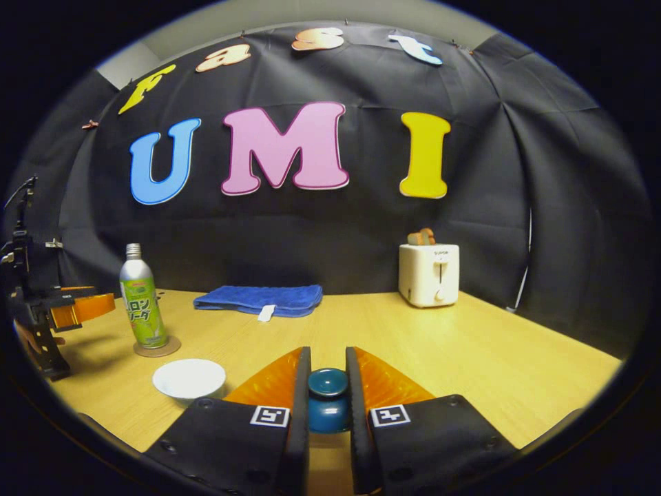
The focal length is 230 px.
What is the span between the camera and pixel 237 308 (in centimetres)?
55.4

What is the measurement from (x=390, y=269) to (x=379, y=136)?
1.582ft

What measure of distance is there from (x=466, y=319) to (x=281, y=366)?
43.8 centimetres

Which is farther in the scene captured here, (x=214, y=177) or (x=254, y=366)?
(x=214, y=177)

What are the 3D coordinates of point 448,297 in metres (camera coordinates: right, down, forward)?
(0.289, 0.134, 0.473)

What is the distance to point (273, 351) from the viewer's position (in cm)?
32.3

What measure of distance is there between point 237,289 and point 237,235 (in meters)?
0.21

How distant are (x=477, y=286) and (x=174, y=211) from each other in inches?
40.98

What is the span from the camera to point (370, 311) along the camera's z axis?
52.9cm

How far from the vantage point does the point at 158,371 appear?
0.14 m

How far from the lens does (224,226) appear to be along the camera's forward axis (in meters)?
0.64

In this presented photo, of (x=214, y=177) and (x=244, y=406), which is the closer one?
(x=244, y=406)

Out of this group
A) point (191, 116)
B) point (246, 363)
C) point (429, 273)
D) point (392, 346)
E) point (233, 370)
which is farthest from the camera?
point (191, 116)

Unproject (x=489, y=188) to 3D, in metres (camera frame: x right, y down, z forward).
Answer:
(0.494, -0.213, 0.533)

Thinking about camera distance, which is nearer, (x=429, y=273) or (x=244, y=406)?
(x=244, y=406)

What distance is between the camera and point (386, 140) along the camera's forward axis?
579 mm

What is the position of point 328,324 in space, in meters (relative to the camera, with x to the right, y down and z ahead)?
(-0.005, 0.190, 0.462)

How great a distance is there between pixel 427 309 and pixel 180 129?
3.265 feet

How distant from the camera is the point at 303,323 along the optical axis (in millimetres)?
467

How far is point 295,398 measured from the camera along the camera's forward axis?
0.256ft

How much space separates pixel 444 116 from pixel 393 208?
0.41 metres

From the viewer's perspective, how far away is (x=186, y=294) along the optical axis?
0.68 m

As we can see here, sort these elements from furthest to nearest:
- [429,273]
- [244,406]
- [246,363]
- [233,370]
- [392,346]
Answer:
[429,273], [392,346], [246,363], [233,370], [244,406]
